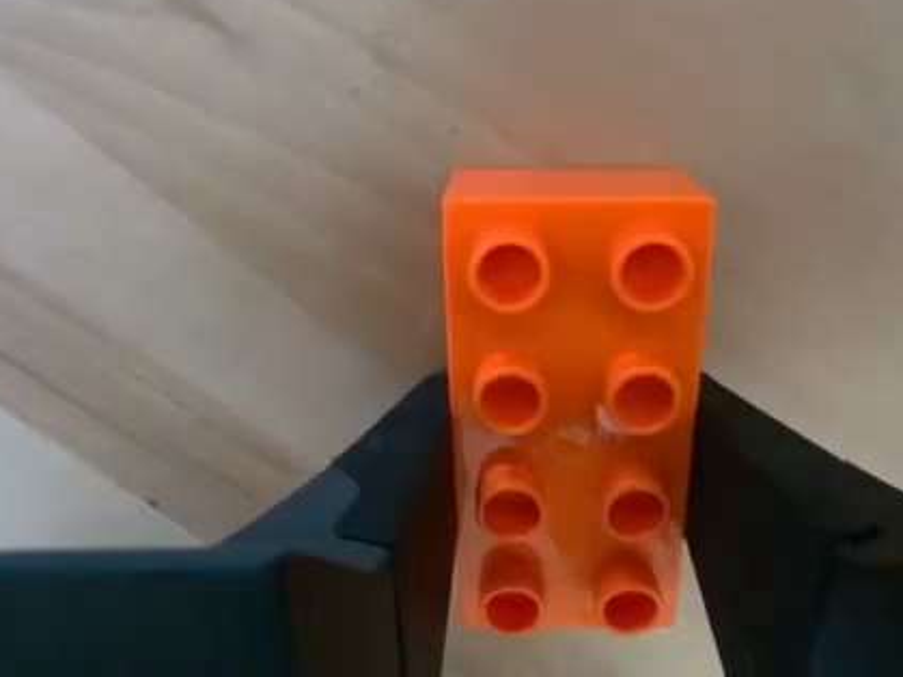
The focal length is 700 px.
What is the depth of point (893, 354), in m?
0.112
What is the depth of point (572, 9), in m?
0.097
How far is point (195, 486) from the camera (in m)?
0.122
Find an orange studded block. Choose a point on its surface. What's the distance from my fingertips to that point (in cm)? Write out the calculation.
Where the fingertips would meet: pixel (568, 417), depth ≈ 11.0 cm
Orange studded block: pixel (576, 244), depth ≈ 8.5 cm
Forward = object depth - fingertip depth = 8.5 - 11.0 = -2.5 cm
Right of the fingertips ≈ -0.1 cm
Down from the fingertips ≈ -2.5 cm
Straight-line distance = sqrt(forward^2 + right^2 + down^2) = sqrt((-2.5)^2 + (-0.1)^2 + (-2.5)^2) = 3.5 cm
